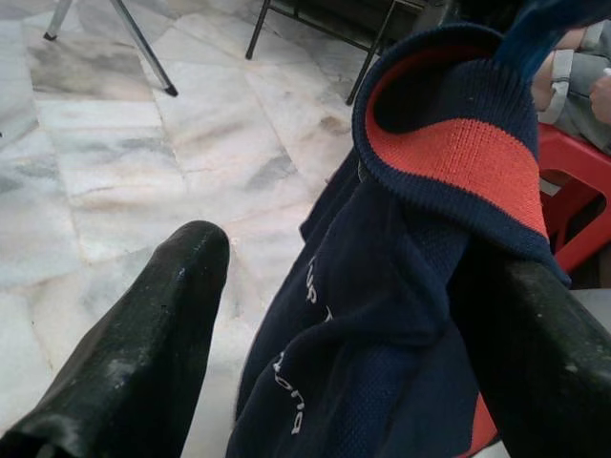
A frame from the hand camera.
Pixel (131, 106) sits 1.077 m from the camera.
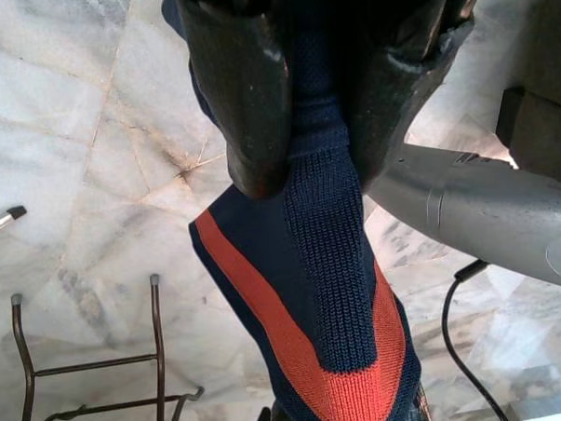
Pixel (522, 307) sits 1.372 m from the camera.
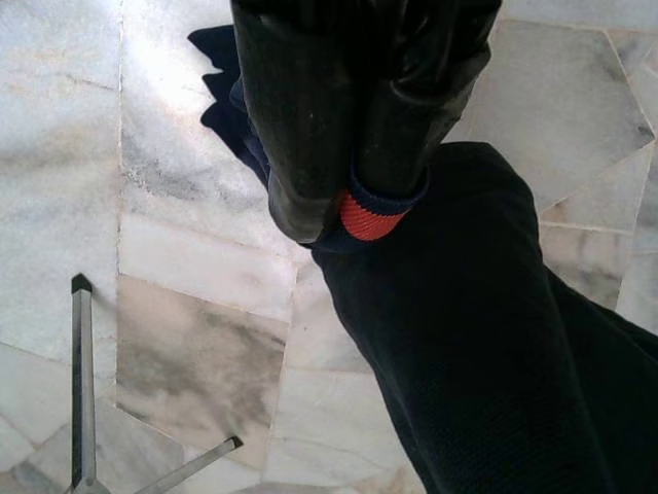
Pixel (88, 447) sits 0.540 m from the camera.
